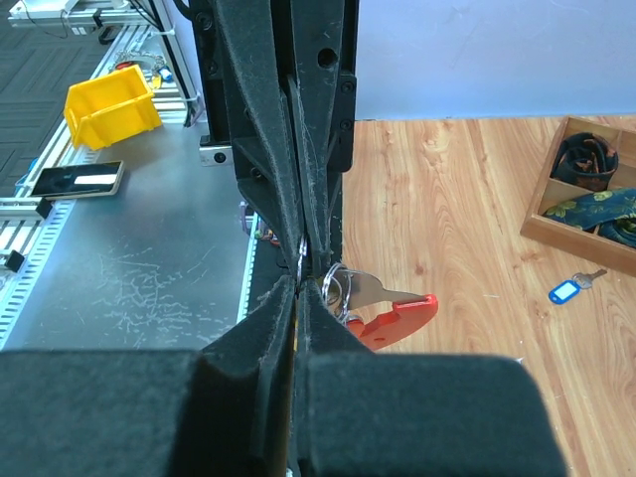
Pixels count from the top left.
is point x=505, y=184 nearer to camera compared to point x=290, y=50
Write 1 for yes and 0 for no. 0
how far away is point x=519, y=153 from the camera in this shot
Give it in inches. 27.7 inches
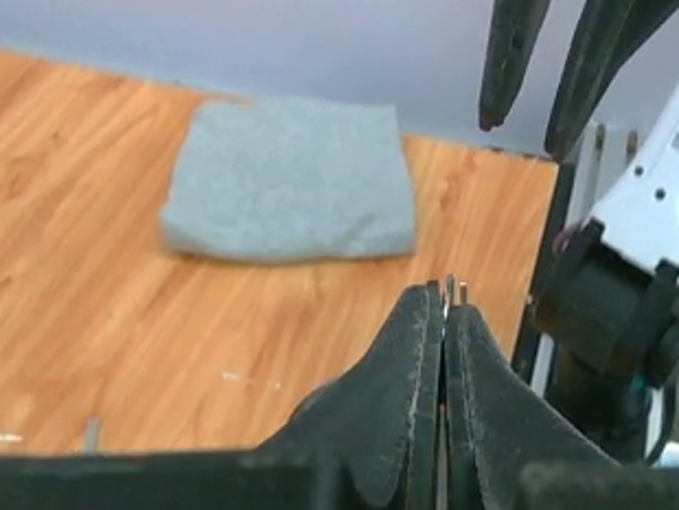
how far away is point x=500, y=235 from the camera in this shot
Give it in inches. 26.8 inches
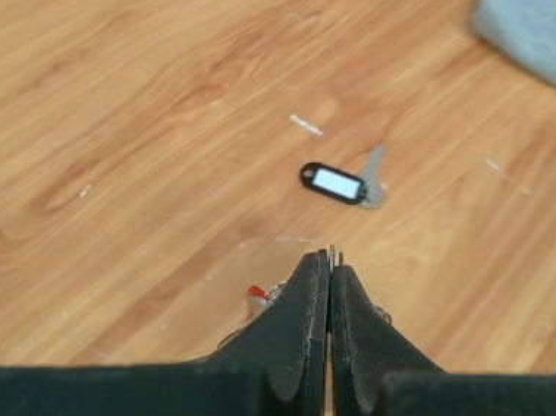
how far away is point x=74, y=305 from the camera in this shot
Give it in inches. 13.7 inches
